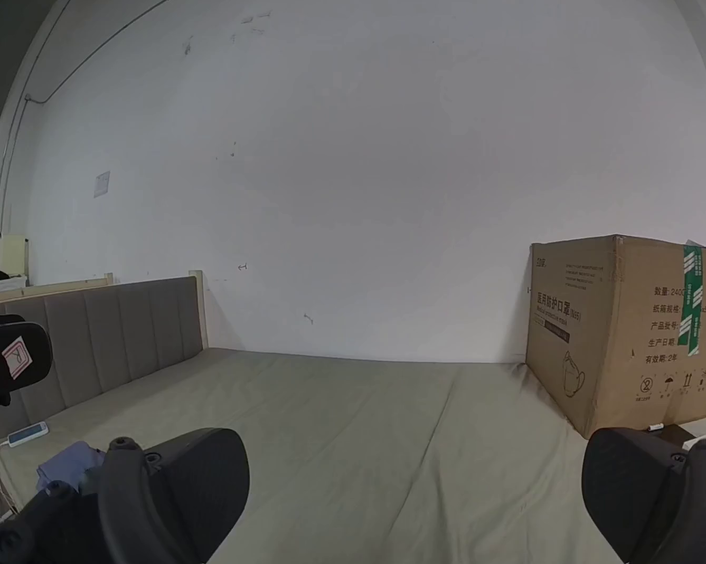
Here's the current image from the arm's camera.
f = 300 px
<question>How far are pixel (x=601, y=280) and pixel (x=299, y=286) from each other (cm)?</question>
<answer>approximately 110.9 cm</answer>
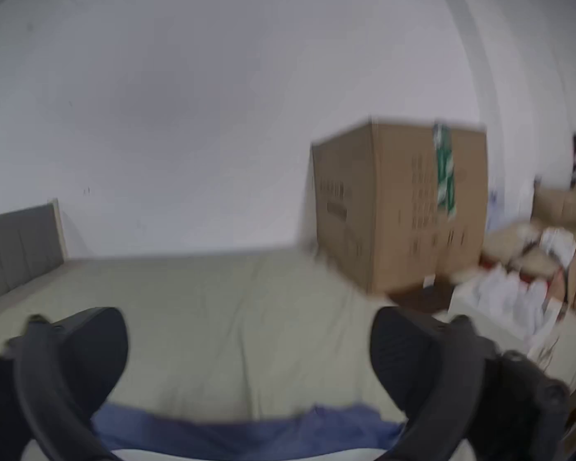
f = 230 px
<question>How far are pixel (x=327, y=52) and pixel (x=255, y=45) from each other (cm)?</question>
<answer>approximately 39.7 cm</answer>
